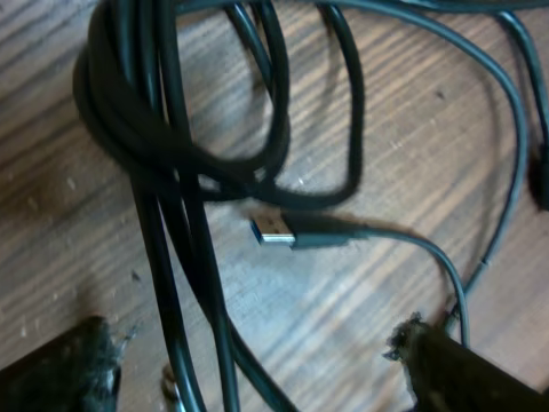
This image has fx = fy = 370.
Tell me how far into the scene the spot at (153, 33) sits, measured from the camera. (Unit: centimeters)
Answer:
Around 7.4 centimeters.
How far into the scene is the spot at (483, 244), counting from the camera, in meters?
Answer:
Looks like 0.192 meters.
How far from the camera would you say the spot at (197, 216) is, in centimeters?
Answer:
Roughly 8.0 centimeters from the viewpoint.
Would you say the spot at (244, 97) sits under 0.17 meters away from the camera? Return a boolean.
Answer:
True
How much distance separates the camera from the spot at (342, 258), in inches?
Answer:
Close to 6.4 inches.
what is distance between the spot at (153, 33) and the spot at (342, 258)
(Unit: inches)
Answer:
Close to 4.7 inches.
